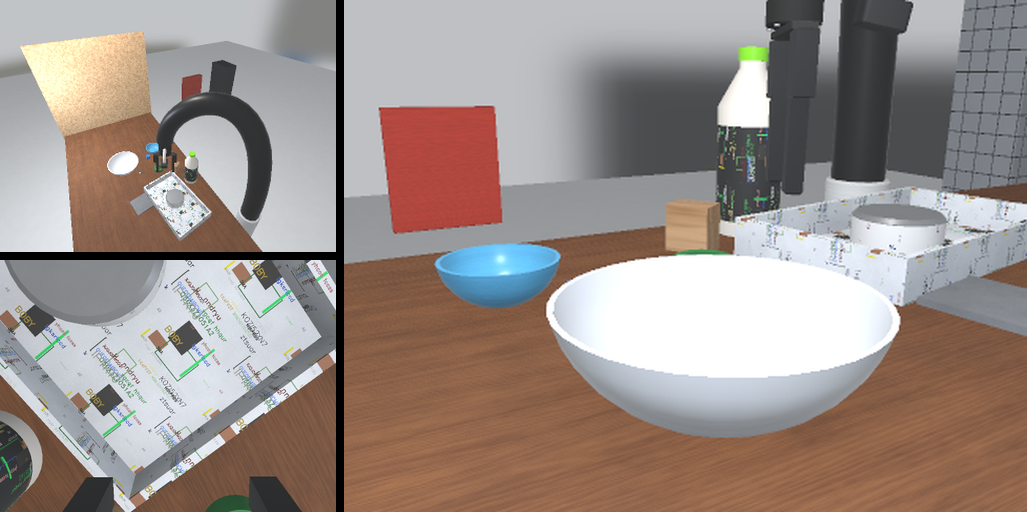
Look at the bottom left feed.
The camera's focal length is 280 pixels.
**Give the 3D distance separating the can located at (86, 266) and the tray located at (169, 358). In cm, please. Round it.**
I'd say 7 cm.

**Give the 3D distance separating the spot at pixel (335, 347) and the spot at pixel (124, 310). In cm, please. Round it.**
I'd say 12 cm.

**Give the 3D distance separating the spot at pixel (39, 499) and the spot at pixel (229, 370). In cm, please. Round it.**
I'd say 17 cm.

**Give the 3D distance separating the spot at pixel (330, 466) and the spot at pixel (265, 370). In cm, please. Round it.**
I'd say 9 cm.

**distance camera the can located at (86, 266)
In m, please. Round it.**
It's about 0.15 m away.

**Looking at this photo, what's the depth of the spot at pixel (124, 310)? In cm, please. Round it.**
I'd say 15 cm.

